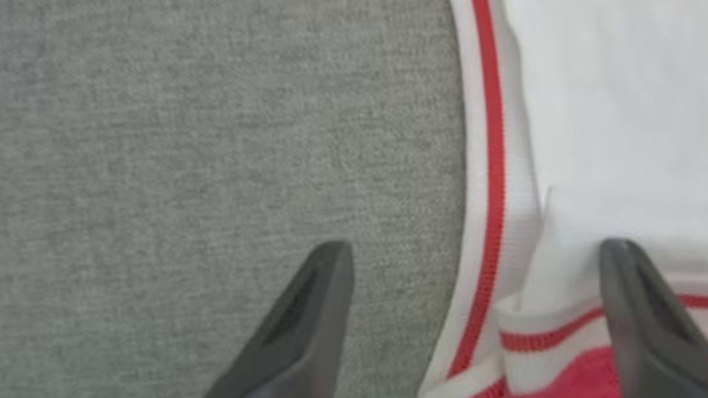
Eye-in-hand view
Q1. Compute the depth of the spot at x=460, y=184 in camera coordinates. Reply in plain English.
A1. Maybe 13.1 centimetres.

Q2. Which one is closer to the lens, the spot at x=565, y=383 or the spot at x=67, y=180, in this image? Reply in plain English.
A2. Looks like the spot at x=565, y=383.

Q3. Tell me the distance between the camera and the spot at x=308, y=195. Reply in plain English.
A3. I'd say 13.3 centimetres.

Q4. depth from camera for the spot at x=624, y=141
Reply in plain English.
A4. About 12.1 centimetres.

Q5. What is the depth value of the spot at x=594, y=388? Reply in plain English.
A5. It's about 11.5 centimetres away.

